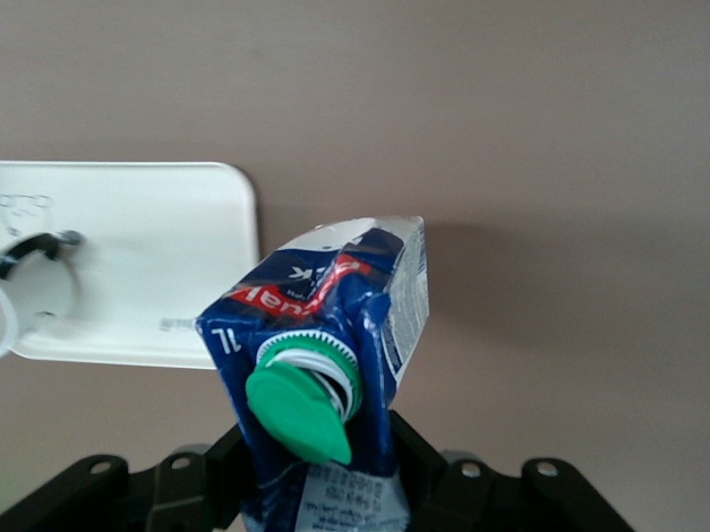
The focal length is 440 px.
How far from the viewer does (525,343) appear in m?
0.434

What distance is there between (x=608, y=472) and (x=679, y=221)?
0.279 metres

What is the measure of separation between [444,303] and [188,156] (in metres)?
0.285

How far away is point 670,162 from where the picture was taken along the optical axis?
1.207 ft

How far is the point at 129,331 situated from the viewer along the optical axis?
19.11 inches

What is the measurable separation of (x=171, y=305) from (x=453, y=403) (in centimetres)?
31.8

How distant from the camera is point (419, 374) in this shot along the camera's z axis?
0.459m

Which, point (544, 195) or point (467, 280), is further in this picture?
point (467, 280)

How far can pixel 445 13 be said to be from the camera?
0.355 m

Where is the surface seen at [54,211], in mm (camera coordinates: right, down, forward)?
(-309, -57, 451)

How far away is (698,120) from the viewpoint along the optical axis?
0.356 m

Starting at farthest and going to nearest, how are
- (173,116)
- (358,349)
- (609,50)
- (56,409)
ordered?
(56,409) → (173,116) → (609,50) → (358,349)

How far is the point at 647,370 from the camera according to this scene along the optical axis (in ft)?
1.403

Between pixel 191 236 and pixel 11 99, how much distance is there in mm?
212

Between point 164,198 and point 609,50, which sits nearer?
point 609,50

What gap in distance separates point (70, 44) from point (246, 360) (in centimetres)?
43.4

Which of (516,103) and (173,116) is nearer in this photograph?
(516,103)

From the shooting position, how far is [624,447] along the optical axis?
45.7 centimetres

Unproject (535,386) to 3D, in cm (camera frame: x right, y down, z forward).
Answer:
(18.6, 12.4, 44.8)

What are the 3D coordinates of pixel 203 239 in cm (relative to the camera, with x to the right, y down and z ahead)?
(-15.1, -2.7, 43.9)

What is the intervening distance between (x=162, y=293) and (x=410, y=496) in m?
0.427

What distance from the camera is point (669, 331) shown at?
0.413 m

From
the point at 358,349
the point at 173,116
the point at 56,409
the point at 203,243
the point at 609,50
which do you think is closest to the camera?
the point at 358,349
